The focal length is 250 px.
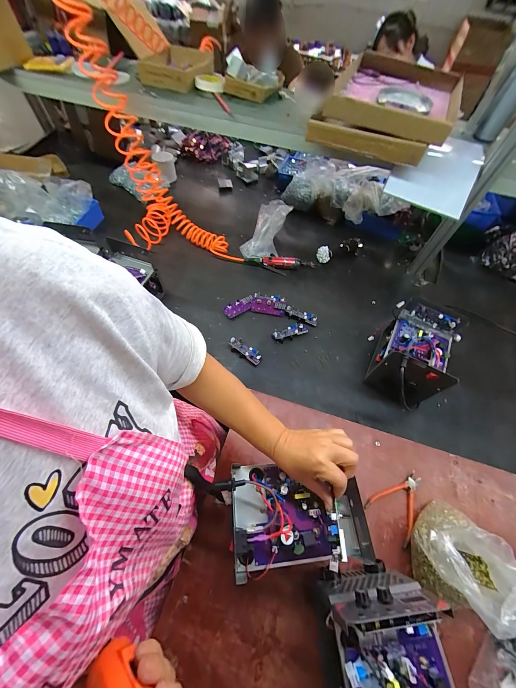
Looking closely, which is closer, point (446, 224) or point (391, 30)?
point (446, 224)

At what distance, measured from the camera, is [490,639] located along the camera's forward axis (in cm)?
45.3

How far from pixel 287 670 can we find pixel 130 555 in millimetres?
445

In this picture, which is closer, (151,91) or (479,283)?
(151,91)

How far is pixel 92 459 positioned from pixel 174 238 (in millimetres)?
978

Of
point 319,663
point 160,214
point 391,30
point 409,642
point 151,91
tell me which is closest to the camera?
point 409,642

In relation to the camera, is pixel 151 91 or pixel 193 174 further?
pixel 193 174

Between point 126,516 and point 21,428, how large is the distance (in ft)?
0.39

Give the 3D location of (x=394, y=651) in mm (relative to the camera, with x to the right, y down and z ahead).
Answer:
(190, 427, 353)

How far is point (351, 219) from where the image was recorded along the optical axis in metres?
1.04

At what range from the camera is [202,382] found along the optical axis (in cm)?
41.2

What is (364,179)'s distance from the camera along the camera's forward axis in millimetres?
1030

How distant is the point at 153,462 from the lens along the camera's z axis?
9.37 inches

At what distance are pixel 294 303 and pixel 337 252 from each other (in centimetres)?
33.8

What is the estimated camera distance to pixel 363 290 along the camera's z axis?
3.140ft

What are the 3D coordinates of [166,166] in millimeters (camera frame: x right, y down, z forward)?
(-412, -799, 1147)

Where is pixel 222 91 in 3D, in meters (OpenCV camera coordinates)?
(-0.104, -0.749, 0.756)

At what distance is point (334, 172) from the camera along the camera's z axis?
3.585ft

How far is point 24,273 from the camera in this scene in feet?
0.54

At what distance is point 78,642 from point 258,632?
446 mm

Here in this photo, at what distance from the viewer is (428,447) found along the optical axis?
2.077 ft

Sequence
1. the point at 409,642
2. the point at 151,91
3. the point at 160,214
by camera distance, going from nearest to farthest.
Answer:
the point at 409,642 < the point at 151,91 < the point at 160,214

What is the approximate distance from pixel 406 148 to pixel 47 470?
2.957ft
